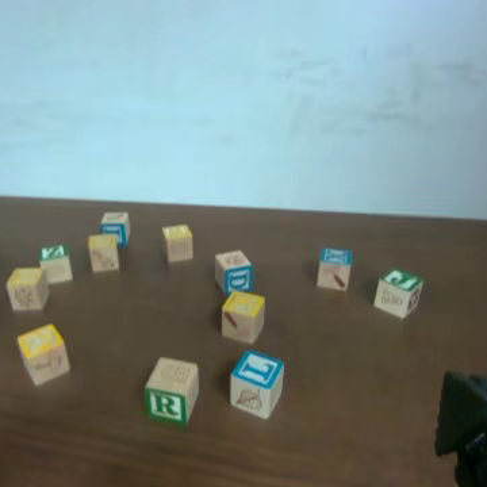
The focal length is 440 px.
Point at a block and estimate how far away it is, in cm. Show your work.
Position in the image: (257, 374)
Edge pixels: (246, 410), (267, 356)
Apparent span = sqrt((267 - 246)**2 + (410 - 356)**2) = 58 px
Real span ~ 4.2 cm
Depth = focal length * real span / apparent span = 440 * 4.2 / 58 = 31.9 cm
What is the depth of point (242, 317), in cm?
37.6
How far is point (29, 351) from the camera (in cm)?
34.4
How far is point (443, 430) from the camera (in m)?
0.09
